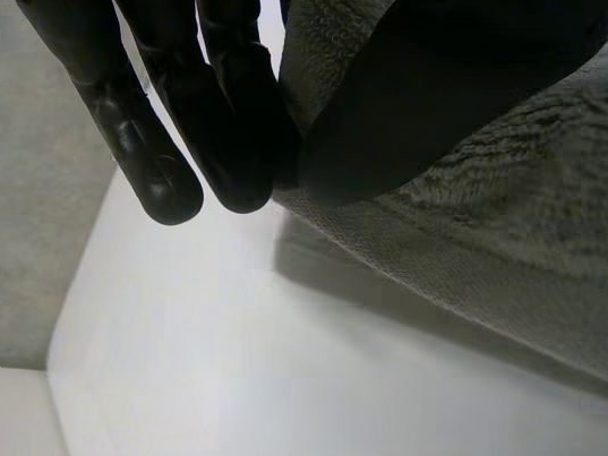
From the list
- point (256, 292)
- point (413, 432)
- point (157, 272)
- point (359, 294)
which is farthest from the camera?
point (157, 272)

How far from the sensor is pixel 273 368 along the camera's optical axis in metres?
0.225

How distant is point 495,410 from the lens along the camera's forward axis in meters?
0.142

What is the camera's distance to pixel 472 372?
15.0cm

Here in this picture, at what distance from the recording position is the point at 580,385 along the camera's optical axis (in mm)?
127

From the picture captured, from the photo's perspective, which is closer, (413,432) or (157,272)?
(413,432)

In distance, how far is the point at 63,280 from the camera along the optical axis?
55.8 centimetres

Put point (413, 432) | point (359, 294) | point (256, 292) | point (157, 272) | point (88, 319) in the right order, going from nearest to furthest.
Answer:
point (413, 432), point (359, 294), point (256, 292), point (157, 272), point (88, 319)

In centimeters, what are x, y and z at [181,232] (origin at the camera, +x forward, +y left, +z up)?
(35.6, 9.9, -0.4)

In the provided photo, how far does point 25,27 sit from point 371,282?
50.6 cm

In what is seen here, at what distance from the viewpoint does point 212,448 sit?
0.802 ft

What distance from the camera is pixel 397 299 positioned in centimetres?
18.2

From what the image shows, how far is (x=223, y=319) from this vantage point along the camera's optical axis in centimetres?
27.3

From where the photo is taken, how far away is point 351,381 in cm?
18.6

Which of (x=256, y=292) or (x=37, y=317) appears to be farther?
(x=37, y=317)

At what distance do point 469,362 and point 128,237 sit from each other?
381 mm

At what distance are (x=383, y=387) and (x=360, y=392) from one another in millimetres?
11

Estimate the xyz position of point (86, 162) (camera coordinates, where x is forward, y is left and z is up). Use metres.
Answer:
(0.545, 0.272, 0.082)

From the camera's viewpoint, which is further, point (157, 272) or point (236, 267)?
point (157, 272)

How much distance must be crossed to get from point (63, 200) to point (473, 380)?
0.532 m

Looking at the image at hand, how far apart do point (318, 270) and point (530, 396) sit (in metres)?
0.109

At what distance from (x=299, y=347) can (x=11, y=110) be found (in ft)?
1.530

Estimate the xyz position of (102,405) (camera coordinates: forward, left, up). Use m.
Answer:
(0.380, 0.174, -0.154)
